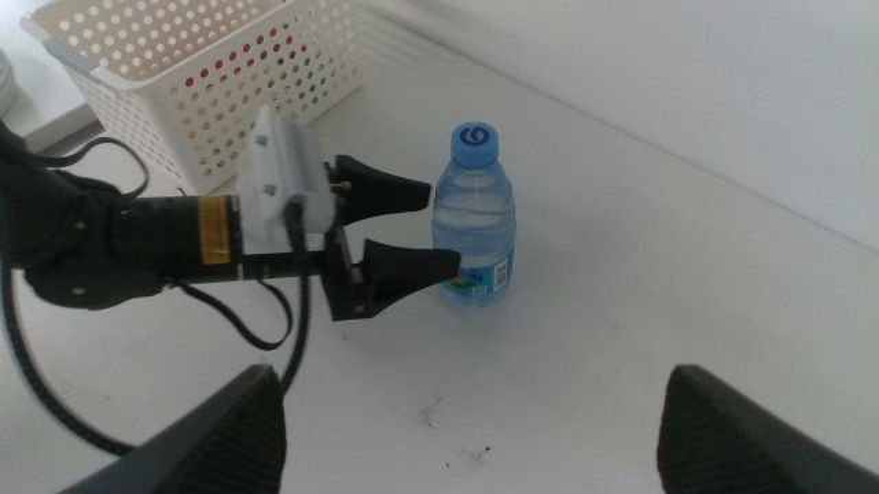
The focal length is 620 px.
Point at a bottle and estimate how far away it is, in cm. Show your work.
Pixel: (474, 220)
Opposite edges: (433, 214), (515, 214)
Span in the image = 515 − 433 = 82 px
Real span ≈ 6.0 cm
Distance from the camera = focal length × real span ÷ span in the image = 620 × 6.0 ÷ 82 = 45.4 cm
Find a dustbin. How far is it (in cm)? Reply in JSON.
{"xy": [206, 69], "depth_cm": 52.5}
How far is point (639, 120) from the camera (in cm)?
65.2
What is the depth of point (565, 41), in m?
0.654
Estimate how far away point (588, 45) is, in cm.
63.7
